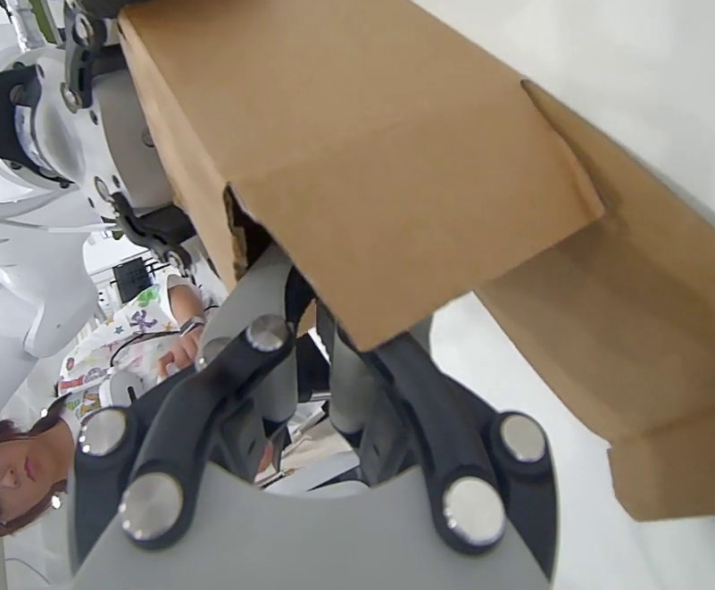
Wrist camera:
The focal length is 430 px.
distance the spot at (455, 171) to the top panel near (350, 134) (inches): 1
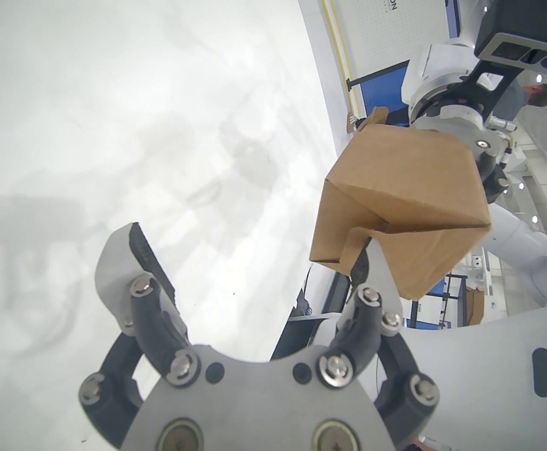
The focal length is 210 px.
distance the spot at (176, 121) to the carton near (402, 193) (inches): 9
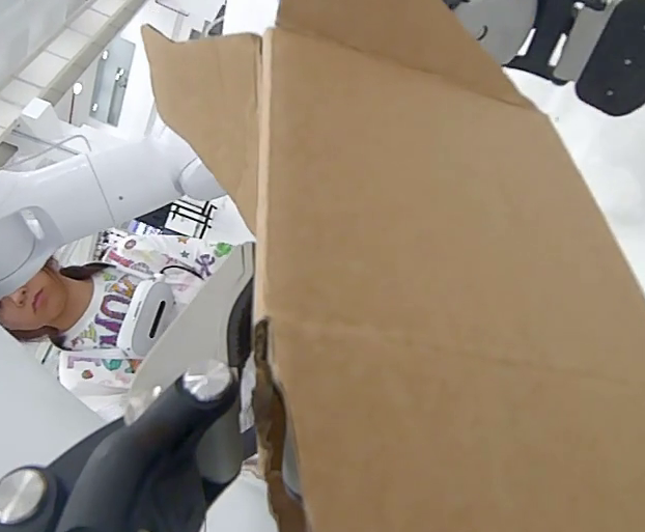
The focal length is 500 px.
distance the spot at (632, 439) to the carton near (454, 338) (inches): 1
